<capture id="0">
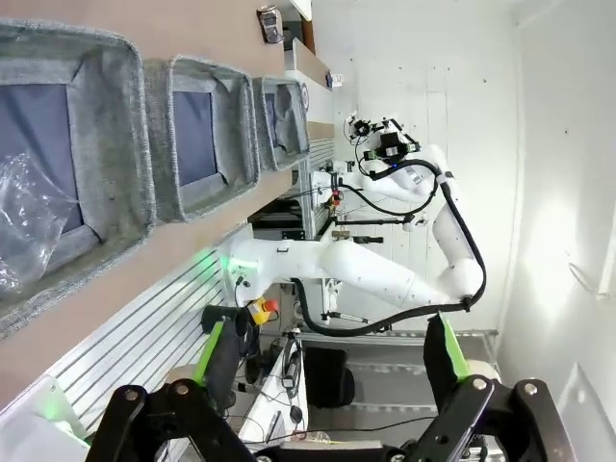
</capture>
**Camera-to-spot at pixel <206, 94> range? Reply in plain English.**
0.59m.

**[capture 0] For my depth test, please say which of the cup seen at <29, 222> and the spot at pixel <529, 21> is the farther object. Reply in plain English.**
I think the spot at pixel <529, 21>.

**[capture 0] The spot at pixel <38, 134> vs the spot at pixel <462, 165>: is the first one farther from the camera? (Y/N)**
N

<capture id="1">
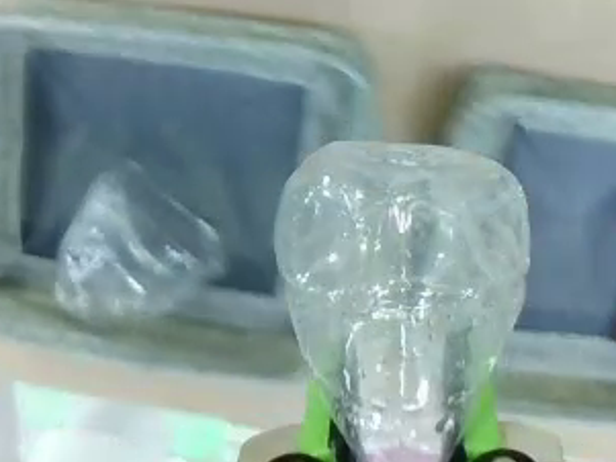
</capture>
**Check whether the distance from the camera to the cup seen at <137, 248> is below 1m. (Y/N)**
Y

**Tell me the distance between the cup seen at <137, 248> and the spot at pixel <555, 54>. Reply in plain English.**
It's about 0.31m.

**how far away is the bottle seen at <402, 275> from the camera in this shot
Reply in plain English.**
Its depth is about 0.11m.

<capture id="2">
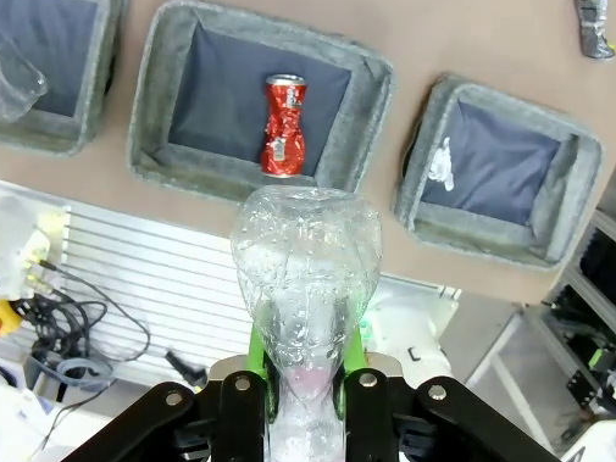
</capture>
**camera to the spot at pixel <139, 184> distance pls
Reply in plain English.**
Approximately 0.59m.

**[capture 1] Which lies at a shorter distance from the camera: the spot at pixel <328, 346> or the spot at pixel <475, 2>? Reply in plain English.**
Going with the spot at pixel <328, 346>.

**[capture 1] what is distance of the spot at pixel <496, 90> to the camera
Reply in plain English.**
The spot at pixel <496, 90> sits about 0.42m away.

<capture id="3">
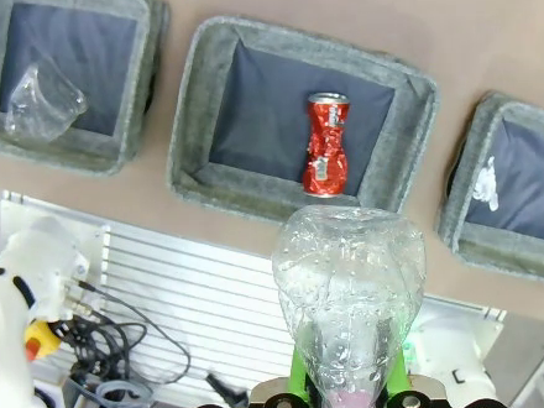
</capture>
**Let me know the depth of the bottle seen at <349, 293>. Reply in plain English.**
Somewhere near 0.11m.

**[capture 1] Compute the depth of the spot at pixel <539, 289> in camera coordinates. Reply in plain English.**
Roughly 0.53m from the viewpoint.

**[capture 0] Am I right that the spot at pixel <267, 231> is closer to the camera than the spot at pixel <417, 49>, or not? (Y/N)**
Y

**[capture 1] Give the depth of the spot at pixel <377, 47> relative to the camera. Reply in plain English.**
About 0.48m.

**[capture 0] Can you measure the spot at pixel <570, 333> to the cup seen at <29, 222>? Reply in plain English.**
3.20m or so.

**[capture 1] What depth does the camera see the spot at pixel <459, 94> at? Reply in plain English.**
Close to 0.47m.

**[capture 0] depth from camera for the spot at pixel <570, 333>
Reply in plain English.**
Around 2.21m.

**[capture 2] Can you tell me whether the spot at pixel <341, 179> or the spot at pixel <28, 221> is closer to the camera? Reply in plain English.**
The spot at pixel <341, 179> is closest.

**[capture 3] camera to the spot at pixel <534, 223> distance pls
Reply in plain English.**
0.60m.

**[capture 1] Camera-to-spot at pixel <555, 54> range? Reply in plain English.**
That's 0.47m.

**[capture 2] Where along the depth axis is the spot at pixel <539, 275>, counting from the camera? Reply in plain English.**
The spot at pixel <539, 275> sits about 0.75m away.

